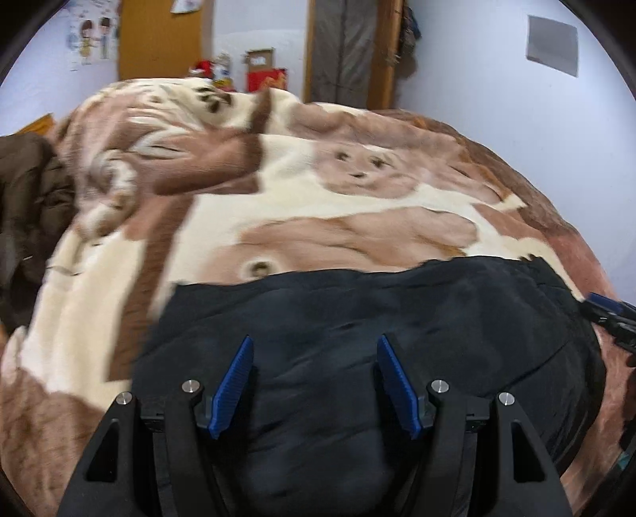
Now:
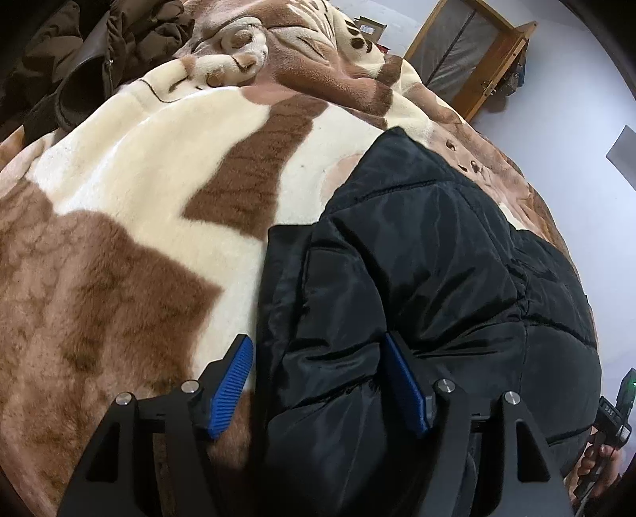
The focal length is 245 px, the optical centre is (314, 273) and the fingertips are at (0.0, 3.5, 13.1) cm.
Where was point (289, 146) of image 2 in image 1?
[157, 282]
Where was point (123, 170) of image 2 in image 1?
[68, 356]
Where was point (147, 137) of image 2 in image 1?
[72, 325]
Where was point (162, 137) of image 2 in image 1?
[80, 319]
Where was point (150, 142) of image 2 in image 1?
[75, 328]
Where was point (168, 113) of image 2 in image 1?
[77, 295]
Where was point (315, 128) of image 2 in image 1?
[180, 243]
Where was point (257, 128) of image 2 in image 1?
[137, 272]
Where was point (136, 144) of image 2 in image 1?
[68, 334]
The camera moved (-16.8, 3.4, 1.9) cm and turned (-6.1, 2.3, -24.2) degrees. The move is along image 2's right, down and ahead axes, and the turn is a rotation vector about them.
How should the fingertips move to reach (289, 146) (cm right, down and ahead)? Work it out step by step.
In image 1: (157, 282)
Lens distortion: too large to triangulate
Estimated depth ≈ 23.7 cm
Right of the camera ≈ -2.7 cm
Down from the camera ≈ -13.7 cm
Offset = (right, down, depth) - fingertips = (-2.7, -13.7, 23.7) - (0.0, 3.5, 13.1) = (-2.7, -17.2, 10.6) cm
Is that point where the fingertips would close? no
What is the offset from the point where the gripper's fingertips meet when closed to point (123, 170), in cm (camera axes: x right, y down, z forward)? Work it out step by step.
In image 1: (68, 356)
Lens distortion: too large to triangulate
Estimated depth ≈ 14.1 cm
Right of the camera ≈ -15.6 cm
Down from the camera ≈ -8.4 cm
Offset = (right, down, depth) - fingertips = (-15.6, -8.4, 14.1) - (0.0, 3.5, 13.1) = (-15.6, -11.9, 1.0) cm
Is that point where the fingertips would close? no
